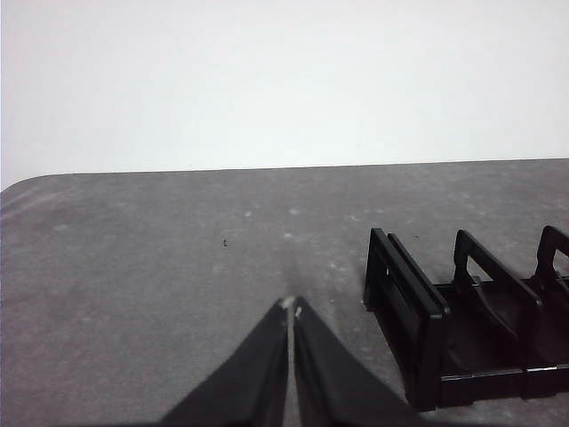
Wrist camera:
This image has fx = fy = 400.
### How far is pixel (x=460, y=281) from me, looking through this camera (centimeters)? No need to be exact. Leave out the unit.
36

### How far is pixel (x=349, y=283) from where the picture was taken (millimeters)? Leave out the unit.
408

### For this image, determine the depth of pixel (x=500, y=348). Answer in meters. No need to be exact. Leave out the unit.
0.31

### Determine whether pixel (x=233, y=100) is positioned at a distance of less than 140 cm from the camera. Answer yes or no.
yes

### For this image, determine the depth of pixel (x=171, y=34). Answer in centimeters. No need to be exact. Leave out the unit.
64

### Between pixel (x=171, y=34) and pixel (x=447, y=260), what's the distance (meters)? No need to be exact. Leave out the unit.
0.53

